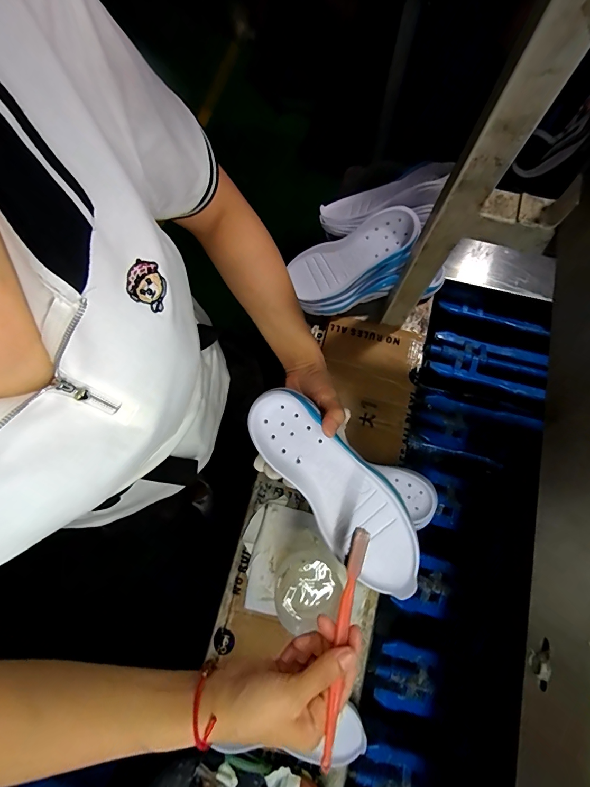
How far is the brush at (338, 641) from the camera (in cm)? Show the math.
Edges: (363, 529), (322, 770)
Physical span across the line of sight ~ 20.5 cm
Apparent span = sqrt((363 - 322)**2 + (770 - 529)**2) = 244 px
Focal length ~ 360 px
Depth = focal length * physical span / apparent span = 360 * 20.5 / 244 = 30.2 cm
